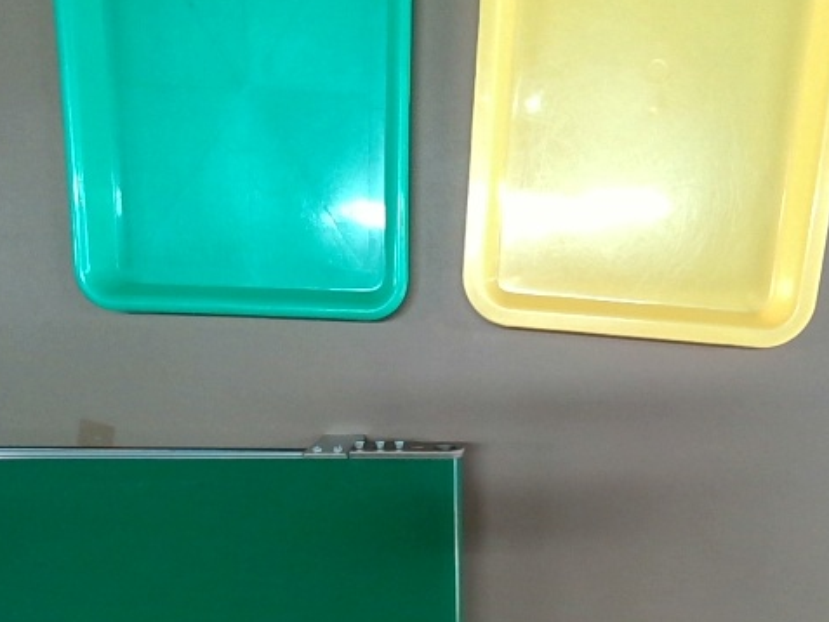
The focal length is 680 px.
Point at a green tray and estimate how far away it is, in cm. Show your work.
Position in the image: (237, 119)
Edges: (68, 154), (407, 154)
Size in the image = 407 - 68 = 339 px
Physical size ≈ 25.1 cm
Depth = focal length × physical size / size in the image = 680 × 25.1 / 339 = 50.3 cm
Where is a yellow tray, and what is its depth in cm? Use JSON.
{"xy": [657, 138], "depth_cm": 50.8}
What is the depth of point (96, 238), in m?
0.511
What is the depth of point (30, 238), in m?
0.525
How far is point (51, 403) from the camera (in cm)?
54.7
